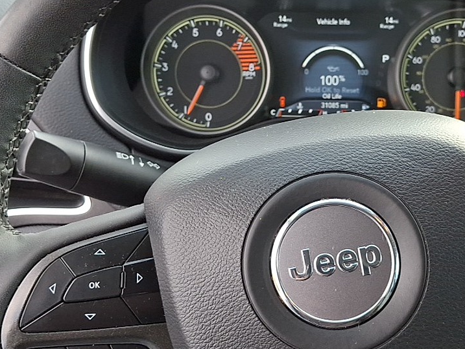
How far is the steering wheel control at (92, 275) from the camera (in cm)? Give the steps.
Endpoints: (19, 320), (161, 295)
Actual size: about 6.9 cm
Size in pixels = sqrt((161 - 19)^2 + (320 - 295)^2) = 144 px
Focal length: about 750 px
Distance from the camera = focal length * actual size / size in pixels = 750 * 6.9 / 144 = 35.9 cm
